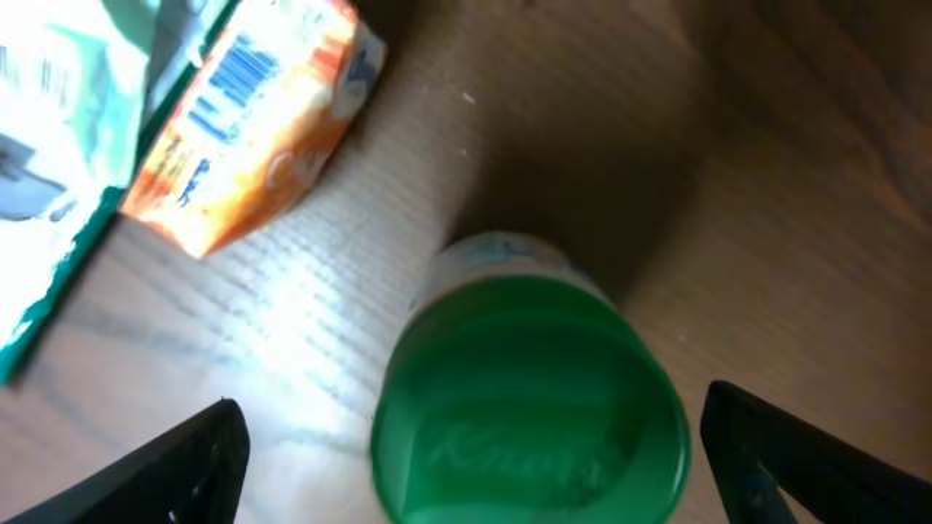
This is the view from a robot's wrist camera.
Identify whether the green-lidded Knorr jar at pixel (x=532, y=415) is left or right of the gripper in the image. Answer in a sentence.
Relative to my fingers, the green-lidded Knorr jar at pixel (x=532, y=415) is on my right.

